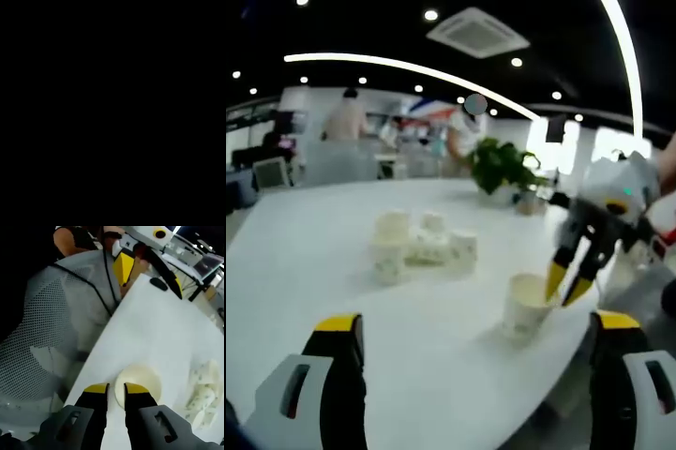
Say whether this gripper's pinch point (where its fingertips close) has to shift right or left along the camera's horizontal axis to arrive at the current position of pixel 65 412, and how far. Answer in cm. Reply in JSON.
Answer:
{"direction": "left", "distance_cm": 4.9}

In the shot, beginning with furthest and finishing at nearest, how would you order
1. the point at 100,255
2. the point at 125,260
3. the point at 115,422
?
the point at 100,255, the point at 115,422, the point at 125,260

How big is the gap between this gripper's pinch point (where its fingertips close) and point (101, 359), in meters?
0.092

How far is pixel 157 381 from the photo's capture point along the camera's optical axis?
0.192 meters

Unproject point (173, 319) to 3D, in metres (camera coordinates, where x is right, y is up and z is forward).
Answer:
(0.225, 0.069, 0.311)

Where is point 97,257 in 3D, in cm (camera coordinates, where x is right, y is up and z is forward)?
(-3.6, 19.2, 17.5)

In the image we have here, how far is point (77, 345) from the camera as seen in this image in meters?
0.222

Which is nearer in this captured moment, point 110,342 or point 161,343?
point 110,342

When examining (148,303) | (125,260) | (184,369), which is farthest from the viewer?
(148,303)

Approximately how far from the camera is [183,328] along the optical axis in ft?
0.993

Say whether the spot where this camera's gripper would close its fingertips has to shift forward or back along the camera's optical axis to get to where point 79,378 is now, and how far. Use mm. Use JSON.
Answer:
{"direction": "forward", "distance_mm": 56}

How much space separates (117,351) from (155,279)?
1.378ft

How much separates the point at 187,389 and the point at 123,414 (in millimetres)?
201

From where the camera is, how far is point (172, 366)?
0.225 m

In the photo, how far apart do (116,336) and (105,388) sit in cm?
15.9

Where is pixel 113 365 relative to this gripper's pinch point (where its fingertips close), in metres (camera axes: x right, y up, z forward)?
(-0.012, -0.001, 0.081)

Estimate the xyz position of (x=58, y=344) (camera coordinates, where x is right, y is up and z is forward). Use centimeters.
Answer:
(-10.8, -1.3, 17.8)

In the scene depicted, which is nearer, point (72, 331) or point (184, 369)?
point (72, 331)

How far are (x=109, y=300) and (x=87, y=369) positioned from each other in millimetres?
193

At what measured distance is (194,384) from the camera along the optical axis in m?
0.198

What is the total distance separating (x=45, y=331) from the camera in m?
0.148

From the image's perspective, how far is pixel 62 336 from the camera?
182 mm

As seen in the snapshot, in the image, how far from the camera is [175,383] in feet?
0.665

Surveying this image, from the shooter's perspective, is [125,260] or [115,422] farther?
[115,422]

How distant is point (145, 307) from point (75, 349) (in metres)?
0.252

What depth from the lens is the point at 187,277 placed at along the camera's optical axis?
343 millimetres

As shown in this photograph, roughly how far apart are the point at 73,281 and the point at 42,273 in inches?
2.61
